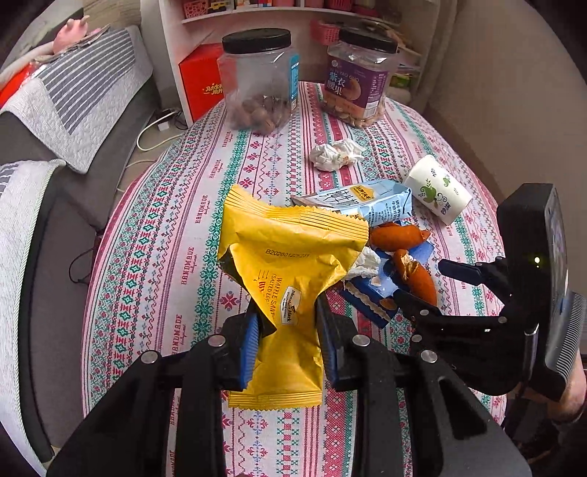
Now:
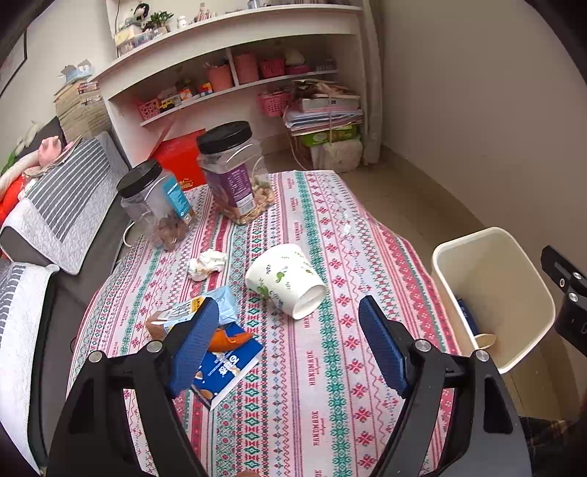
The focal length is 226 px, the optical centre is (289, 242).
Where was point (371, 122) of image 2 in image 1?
[426, 81]
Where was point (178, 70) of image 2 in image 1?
out of view
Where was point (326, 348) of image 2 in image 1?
[467, 256]
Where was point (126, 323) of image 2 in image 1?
[210, 219]
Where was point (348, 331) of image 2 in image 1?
[477, 244]
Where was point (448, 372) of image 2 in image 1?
on the gripper
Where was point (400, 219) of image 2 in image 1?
hidden
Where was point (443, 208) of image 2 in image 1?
hidden
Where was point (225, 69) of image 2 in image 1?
out of view
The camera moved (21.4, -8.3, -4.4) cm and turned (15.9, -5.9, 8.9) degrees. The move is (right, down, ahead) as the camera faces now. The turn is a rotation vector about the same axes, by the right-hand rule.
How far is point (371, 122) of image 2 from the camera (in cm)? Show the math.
In image 1: (426, 81)
Lens distortion: too large to triangulate
Depth by eye ≈ 80.6 cm
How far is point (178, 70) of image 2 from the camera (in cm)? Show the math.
In image 1: out of view, so can't triangulate
Depth by eye ≈ 75.8 cm
